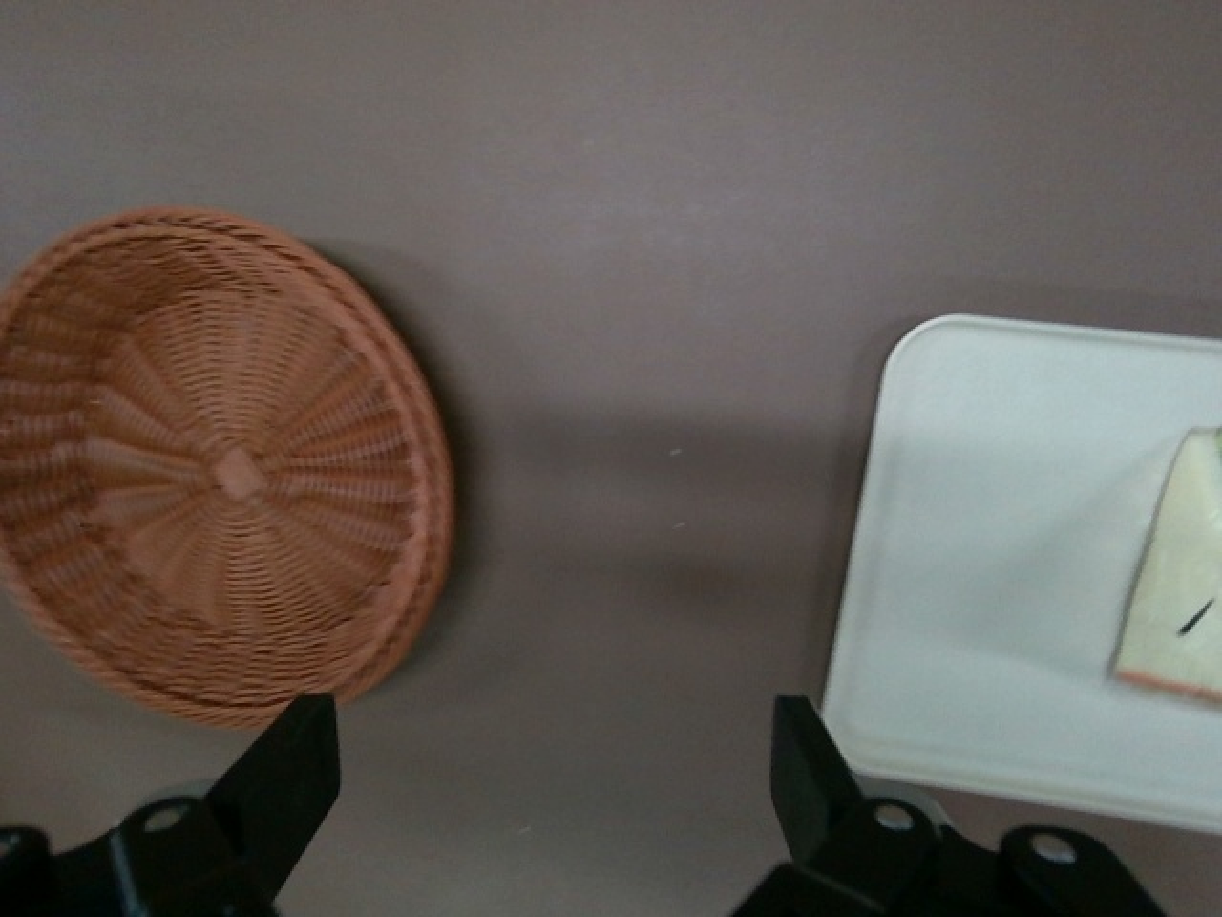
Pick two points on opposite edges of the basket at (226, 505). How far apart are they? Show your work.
True span: about 28.7 cm
Edge pixels: (226, 214), (226, 725)
Span in the image = 725 - 214 = 511 px
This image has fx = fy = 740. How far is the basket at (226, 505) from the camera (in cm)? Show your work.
Distance = focal length * true span / span in the image = 740 * 28.7 / 511 = 41.6 cm
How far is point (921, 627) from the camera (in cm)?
42.0
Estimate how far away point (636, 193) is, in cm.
39.3
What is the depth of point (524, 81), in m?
0.389
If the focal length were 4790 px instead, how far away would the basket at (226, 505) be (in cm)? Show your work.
Distance = focal length * true span / span in the image = 4790 * 28.7 / 511 = 269.0 cm
